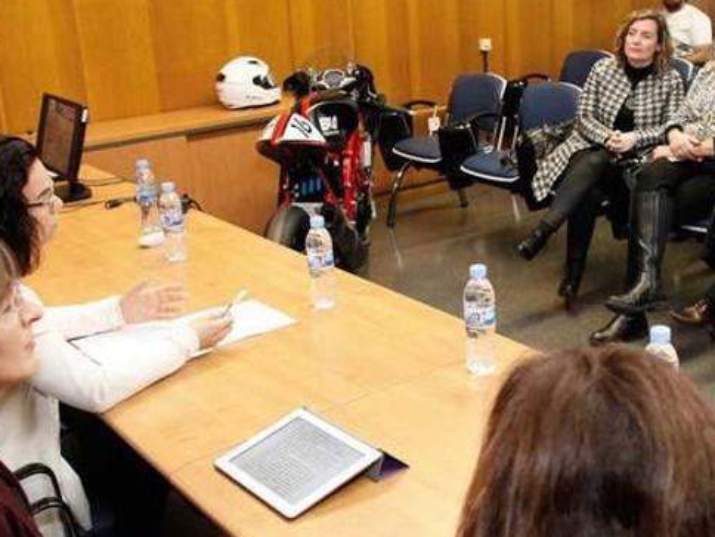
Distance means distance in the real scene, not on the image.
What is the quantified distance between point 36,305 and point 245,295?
990 millimetres

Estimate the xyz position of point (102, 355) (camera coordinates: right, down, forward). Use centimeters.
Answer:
(-53, 18, 214)

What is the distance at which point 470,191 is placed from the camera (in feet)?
21.3

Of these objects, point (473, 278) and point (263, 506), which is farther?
point (473, 278)

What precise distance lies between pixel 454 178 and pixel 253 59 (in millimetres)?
1366

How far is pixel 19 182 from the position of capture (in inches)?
92.8

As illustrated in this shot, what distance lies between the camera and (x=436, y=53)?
258 inches

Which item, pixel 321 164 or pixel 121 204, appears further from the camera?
pixel 321 164

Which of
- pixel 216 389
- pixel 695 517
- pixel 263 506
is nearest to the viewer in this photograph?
pixel 695 517

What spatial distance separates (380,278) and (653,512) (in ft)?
13.4

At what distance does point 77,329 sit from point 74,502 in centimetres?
53

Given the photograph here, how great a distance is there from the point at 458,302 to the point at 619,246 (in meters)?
1.21

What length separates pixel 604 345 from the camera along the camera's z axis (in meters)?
0.94

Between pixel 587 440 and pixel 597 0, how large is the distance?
7.02 m

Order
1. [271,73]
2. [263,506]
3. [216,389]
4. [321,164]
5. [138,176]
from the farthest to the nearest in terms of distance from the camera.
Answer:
[271,73], [321,164], [138,176], [216,389], [263,506]

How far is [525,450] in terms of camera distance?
83cm

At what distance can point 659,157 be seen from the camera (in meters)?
3.97

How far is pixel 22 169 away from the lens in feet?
7.80

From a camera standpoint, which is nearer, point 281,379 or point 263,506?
point 263,506

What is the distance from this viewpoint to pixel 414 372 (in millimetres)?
2124

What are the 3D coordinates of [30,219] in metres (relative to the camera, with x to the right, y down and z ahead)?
(-0.75, -0.11, 2.38)

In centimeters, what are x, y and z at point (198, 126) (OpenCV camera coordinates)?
(-82, -74, 533)

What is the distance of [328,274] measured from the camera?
2.68 meters
